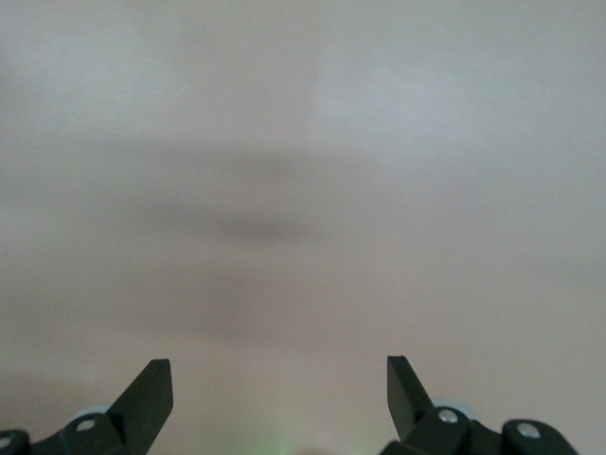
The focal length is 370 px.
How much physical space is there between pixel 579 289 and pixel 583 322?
57 mm

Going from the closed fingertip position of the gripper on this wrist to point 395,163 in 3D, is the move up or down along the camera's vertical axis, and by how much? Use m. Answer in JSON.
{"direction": "up", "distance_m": 0.154}

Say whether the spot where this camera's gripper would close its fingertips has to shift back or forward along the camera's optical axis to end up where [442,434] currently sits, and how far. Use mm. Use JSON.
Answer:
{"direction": "back", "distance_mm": 67}

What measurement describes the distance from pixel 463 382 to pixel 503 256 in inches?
8.93

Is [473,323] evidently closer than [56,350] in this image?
Yes

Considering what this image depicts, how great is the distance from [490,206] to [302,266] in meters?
0.293

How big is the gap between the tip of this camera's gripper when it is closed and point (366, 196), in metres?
0.409

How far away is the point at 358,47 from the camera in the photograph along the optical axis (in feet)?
1.619

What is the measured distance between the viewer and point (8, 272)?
24.93 inches

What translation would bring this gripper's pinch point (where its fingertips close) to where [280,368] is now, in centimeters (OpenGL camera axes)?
(-3.2, -18.3, -47.3)

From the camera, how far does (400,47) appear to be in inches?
19.22

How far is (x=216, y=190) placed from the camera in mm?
565

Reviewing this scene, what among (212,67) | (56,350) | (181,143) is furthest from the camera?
(56,350)

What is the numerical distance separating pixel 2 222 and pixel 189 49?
43.3cm

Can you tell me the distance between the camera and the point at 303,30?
0.495 metres

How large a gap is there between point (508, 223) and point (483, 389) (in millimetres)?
287

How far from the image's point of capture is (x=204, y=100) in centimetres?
53.2

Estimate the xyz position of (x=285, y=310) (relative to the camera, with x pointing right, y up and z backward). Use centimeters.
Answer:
(-3.3, -13.5, -60.7)

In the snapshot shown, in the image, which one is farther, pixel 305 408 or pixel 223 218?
pixel 305 408

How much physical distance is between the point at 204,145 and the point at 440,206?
363 millimetres

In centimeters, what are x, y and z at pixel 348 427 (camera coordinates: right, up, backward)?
(7.8, -35.7, -65.6)

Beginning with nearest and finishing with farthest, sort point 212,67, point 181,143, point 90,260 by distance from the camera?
point 212,67, point 181,143, point 90,260

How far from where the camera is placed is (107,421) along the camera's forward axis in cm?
10.7

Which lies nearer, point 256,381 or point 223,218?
point 223,218

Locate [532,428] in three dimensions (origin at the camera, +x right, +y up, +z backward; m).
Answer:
(0.059, -0.052, -0.094)

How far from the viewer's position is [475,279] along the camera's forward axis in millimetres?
560

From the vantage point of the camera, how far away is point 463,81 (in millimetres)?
491
